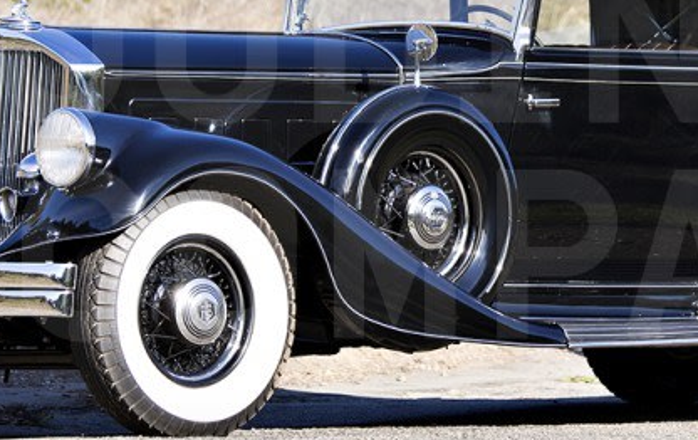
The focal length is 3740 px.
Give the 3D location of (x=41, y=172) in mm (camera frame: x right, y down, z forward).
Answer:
(-1063, -165, 12969)

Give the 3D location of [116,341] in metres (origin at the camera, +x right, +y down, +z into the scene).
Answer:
(-0.76, 0.40, 12.36)

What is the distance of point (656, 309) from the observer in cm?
1547

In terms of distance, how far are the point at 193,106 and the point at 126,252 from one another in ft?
6.38

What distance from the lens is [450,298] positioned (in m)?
13.7

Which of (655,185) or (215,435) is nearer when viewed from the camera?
(215,435)

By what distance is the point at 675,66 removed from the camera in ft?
51.1

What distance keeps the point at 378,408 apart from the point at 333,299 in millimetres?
4151

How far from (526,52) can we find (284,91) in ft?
3.53

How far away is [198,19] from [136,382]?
61.8ft

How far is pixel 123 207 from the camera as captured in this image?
485 inches

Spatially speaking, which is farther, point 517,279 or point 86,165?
point 517,279

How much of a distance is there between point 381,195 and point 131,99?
1012 mm

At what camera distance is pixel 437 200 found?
14.3m

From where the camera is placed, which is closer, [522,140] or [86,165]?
[86,165]

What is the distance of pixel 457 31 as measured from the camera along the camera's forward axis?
1568 cm

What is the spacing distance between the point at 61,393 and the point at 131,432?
5.18 m

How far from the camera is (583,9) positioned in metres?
15.7

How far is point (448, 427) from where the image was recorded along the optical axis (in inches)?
601

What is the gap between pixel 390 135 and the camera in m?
13.9

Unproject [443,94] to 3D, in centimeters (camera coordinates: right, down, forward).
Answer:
(36, -47, 1419)
